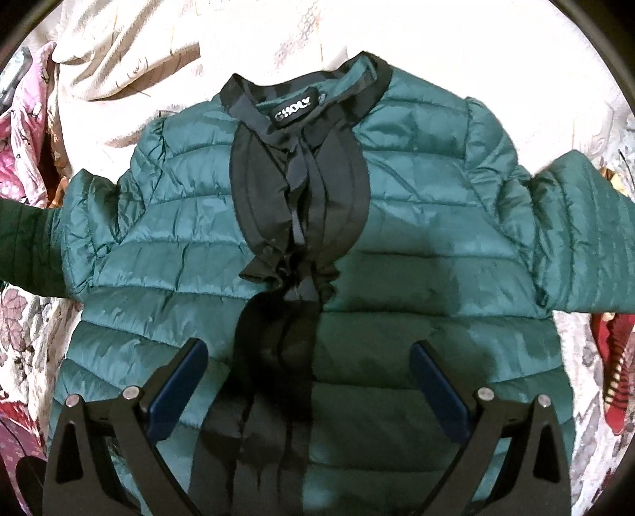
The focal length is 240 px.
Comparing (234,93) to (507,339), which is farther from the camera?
(234,93)

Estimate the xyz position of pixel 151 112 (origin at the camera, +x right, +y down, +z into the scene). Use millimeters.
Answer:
(-198, -202, 213)

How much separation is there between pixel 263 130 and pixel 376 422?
0.763 ft

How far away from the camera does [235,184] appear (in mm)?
201

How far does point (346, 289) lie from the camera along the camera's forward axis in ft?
0.52

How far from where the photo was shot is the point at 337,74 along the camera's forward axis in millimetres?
182

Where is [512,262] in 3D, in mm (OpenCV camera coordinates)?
(160, -7, 141)

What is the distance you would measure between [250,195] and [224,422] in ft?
0.57

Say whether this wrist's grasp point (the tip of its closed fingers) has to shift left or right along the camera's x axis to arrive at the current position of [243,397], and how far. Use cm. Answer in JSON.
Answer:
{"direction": "left", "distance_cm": 3.6}

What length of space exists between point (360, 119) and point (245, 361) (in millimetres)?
207

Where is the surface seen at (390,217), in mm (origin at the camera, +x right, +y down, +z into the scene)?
(67, -43, 185)

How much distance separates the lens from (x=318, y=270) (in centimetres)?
16.7

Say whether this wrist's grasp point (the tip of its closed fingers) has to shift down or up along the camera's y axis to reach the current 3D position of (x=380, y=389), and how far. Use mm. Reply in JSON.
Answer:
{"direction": "down", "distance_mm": 26}

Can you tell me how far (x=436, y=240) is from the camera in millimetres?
168

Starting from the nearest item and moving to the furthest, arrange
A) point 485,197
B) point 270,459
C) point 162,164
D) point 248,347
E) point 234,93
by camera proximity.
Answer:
point 270,459 < point 248,347 < point 485,197 < point 234,93 < point 162,164

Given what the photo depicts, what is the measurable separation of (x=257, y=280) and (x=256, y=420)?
91mm

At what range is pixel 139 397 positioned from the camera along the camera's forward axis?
6.0cm

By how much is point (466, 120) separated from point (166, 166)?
30.8 cm

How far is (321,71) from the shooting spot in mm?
186

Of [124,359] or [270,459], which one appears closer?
[270,459]

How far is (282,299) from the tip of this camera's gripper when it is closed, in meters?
0.04

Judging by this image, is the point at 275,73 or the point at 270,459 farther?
the point at 275,73

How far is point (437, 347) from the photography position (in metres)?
0.12

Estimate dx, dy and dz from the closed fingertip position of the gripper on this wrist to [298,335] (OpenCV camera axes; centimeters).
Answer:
(-0.6, 0.1, 0.8)

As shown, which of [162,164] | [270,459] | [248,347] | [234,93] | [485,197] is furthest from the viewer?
[162,164]

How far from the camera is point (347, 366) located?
0.407ft

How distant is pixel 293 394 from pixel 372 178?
17.2 cm
